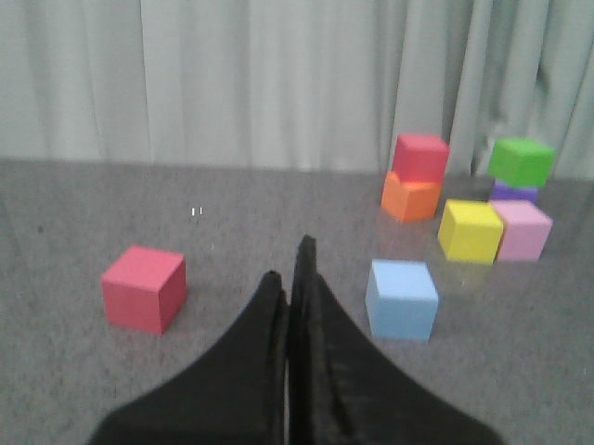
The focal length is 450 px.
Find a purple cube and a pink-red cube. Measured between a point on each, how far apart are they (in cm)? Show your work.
Purple cube: at (502, 192), depth: about 70.0 cm
Pink-red cube: at (143, 285), depth: about 44.0 cm
Difference across the image: about 47.1 cm
Depth difference = 70.0 - 44.0 = 26.0 cm
Distance = sqrt(difference across the image^2 + depth difference^2) = sqrt(47.1^2 + 26.0^2) = 53.8 cm
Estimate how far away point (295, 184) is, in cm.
80.0
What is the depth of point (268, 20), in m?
0.74
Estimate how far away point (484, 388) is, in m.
0.43
